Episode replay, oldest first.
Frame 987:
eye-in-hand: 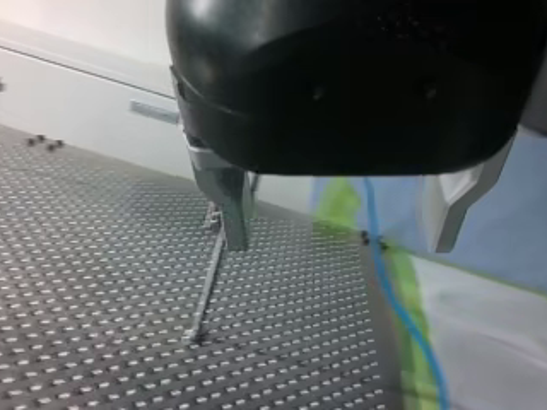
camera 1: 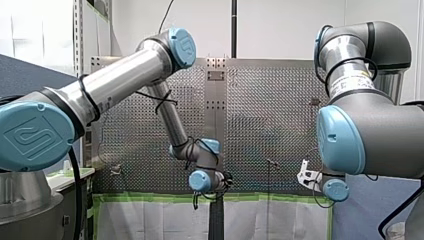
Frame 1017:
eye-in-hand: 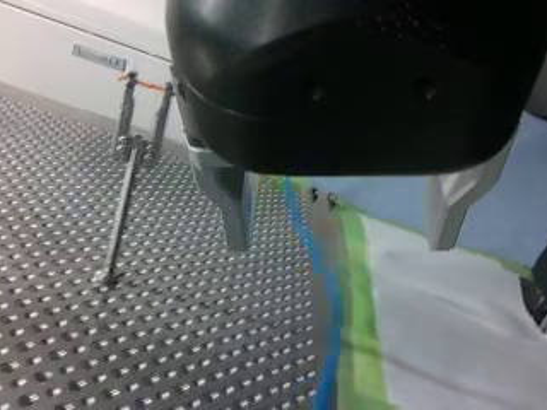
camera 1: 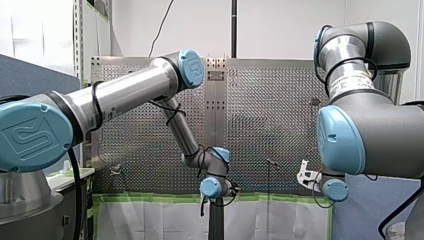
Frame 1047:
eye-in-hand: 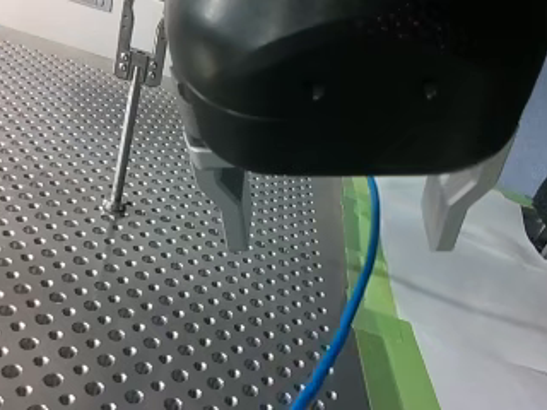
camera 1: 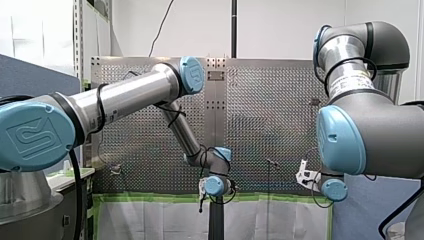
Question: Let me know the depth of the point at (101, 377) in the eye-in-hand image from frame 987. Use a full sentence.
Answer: In camera coordinates, the point at (101, 377) in the eye-in-hand image from frame 987 has a depth of 39 centimetres.

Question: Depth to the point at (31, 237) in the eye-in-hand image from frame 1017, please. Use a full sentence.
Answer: The depth of the point at (31, 237) in the eye-in-hand image from frame 1017 is 44 centimetres.

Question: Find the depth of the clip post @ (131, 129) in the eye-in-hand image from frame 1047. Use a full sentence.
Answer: The distance between the lens and the clip post @ (131, 129) in the eye-in-hand image from frame 1047 is 39 centimetres.

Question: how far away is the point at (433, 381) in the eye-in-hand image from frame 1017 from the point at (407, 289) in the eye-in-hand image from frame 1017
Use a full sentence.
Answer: As the crow flies, the point at (407, 289) in the eye-in-hand image from frame 1017 to the point at (433, 381) in the eye-in-hand image from frame 1017 is 16 centimetres.

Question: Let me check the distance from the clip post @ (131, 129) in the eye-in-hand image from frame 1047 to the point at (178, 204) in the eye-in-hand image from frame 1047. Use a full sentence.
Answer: The direct distance between the clip post @ (131, 129) in the eye-in-hand image from frame 1047 and the point at (178, 204) in the eye-in-hand image from frame 1047 works out to 9 centimetres.

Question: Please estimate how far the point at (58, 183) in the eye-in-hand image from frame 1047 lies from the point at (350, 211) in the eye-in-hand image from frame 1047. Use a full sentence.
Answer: The actual distance between the point at (58, 183) in the eye-in-hand image from frame 1047 and the point at (350, 211) in the eye-in-hand image from frame 1047 is close to 28 centimetres.

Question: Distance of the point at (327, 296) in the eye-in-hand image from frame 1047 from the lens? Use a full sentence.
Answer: The point at (327, 296) in the eye-in-hand image from frame 1047 sits 40 centimetres from the camera.

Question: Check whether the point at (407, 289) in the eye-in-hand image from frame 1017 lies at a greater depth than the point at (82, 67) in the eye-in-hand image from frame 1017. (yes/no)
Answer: No

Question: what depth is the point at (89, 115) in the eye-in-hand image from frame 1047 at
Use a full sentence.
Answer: In camera coordinates, the point at (89, 115) in the eye-in-hand image from frame 1047 has a depth of 56 centimetres.

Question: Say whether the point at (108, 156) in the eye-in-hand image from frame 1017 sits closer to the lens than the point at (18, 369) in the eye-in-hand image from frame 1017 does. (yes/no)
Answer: No

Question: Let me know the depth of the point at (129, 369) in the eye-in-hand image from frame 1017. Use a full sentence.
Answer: The picture puts the point at (129, 369) in the eye-in-hand image from frame 1017 at a depth of 34 centimetres.

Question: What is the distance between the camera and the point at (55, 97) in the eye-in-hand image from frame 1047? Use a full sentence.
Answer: The point at (55, 97) in the eye-in-hand image from frame 1047 has a depth from the camera of 57 centimetres.

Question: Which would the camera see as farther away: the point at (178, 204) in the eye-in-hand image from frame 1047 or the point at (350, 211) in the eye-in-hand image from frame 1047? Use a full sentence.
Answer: Between the point at (178, 204) in the eye-in-hand image from frame 1047 and the point at (350, 211) in the eye-in-hand image from frame 1047, the greater distance from the camera belongs to the point at (350, 211) in the eye-in-hand image from frame 1047.

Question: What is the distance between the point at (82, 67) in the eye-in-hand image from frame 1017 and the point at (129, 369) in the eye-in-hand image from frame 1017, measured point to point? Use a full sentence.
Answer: In the real scene, the point at (82, 67) in the eye-in-hand image from frame 1017 and the point at (129, 369) in the eye-in-hand image from frame 1017 are separated by 102 centimetres, point to point.

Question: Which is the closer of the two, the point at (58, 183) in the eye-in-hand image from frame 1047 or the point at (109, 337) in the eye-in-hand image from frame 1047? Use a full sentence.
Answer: Of the point at (58, 183) in the eye-in-hand image from frame 1047 and the point at (109, 337) in the eye-in-hand image from frame 1047, the lower depth value goes to the point at (109, 337) in the eye-in-hand image from frame 1047.

